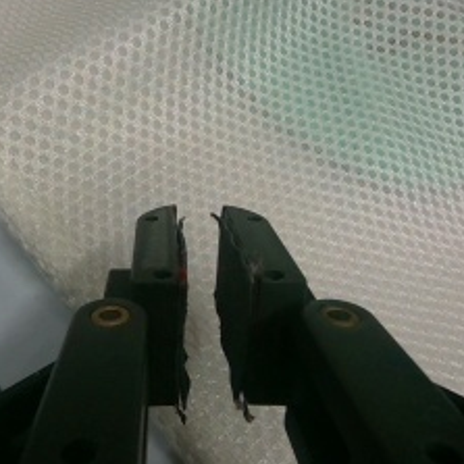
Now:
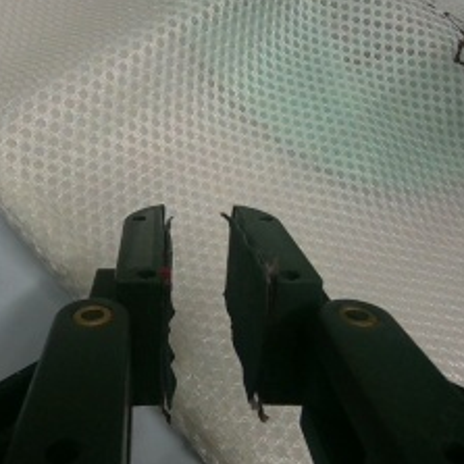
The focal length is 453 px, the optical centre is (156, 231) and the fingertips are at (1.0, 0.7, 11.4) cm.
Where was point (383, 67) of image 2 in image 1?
[410, 55]
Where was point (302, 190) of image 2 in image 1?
[316, 187]
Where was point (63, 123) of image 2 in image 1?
[56, 110]
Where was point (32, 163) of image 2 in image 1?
[22, 153]
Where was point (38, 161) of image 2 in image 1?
[28, 150]
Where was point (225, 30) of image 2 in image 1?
[236, 12]
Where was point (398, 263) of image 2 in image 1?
[421, 269]
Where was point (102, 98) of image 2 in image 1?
[100, 84]
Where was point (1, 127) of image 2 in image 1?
out of view
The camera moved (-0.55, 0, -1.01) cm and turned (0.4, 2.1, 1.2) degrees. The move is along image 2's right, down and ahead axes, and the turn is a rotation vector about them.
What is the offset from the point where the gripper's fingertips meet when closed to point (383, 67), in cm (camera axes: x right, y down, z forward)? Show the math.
In image 1: (410, 55)
Lens distortion: small
Without the rotation = (410, 55) rotated by (-0.4, -2.1, -1.2) degrees = (384, 57)
Shift in y = 57 - 67 = -10 px
Pixels from centre = 57 - 231 = -174 px
Depth = (focal length * move down - pixels from centre * move ahead) / shift = (453 * 0 - (-174) * (-1.01)) / (-10) = (0 - 175.74) / (-10) = -175.74 / (-10) = 17.6 cm
Right of the camera = (x - centre x) * depth / focal length = (383 - 156) * 17.6 / 453 = 8.8 cm
Down from the camera = (y - centre y) * depth / focal length = (67 - 231) * 17.6 / 453 = -6.4 cm
Offset = (right, down, depth) - fingertips = (8.8, -6.4, 17.6) - (1.0, 0.7, 11.4) = (7.8, -7.1, 6.2) cm
Would closing now pinch that exact spot? no
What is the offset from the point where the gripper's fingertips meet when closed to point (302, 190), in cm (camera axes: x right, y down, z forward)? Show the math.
In image 1: (316, 187)
Lens distortion: small
Without the rotation = (316, 187) rotated by (-0.4, -2.1, -1.2) degrees = (297, 188)
Shift in x = 297 - 302 = -5 px, too small to triangulate
Depth by eye ~ 15.6 cm
Right of the camera = (x - centre x) * depth / focal length = (302 - 156) * 15.6 / 453 = 5.0 cm
Down from the camera = (y - centre y) * depth / focal length = (190 - 231) * 15.6 / 453 = -1.4 cm
Offset = (right, down, depth) - fingertips = (5.0, -1.4, 15.6) - (1.0, 0.7, 11.4) = (4.0, -2.1, 4.2) cm
Would closing now pinch that exact spot? no
